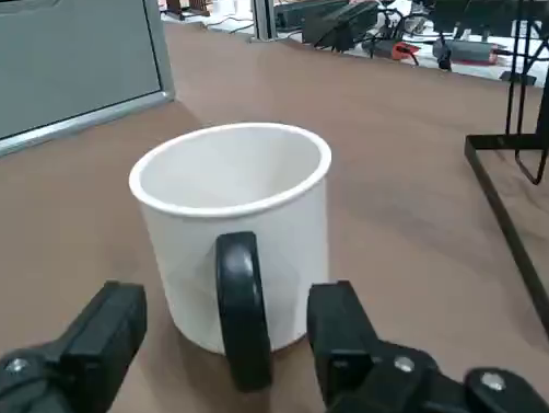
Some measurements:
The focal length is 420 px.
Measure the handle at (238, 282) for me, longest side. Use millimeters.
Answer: Somewhere around 59 mm.
